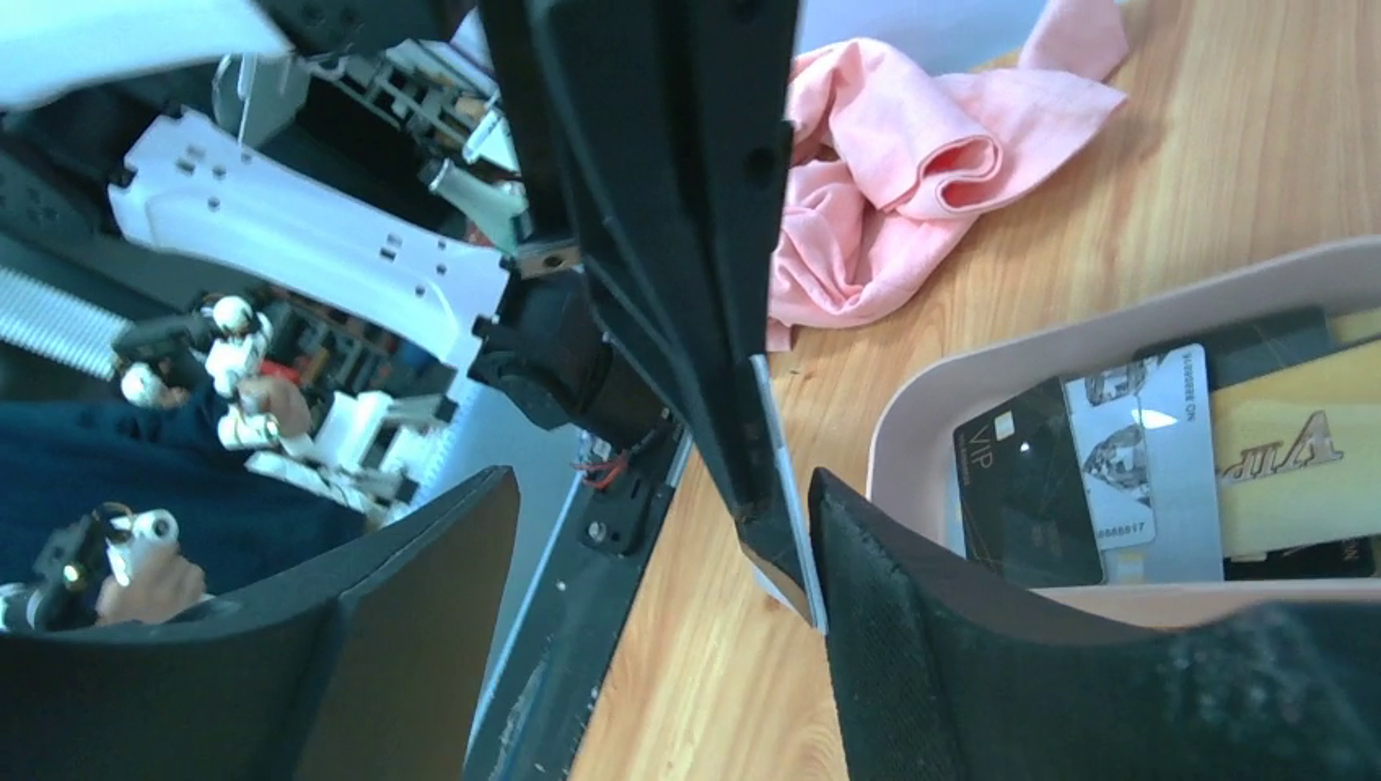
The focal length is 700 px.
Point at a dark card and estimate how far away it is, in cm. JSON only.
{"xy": [1023, 505], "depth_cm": 26.5}
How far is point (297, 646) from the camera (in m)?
0.064
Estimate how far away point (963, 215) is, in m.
0.336
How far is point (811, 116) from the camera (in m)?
0.470
